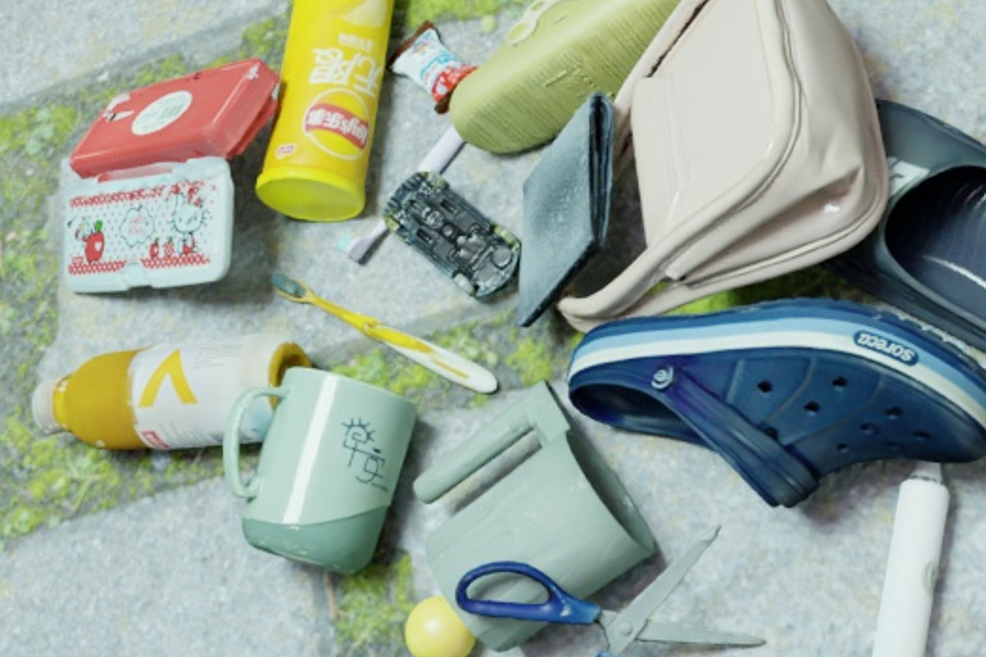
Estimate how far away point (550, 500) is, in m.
0.94
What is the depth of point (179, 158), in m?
1.14
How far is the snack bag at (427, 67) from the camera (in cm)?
116.0
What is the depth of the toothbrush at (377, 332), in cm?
110.5
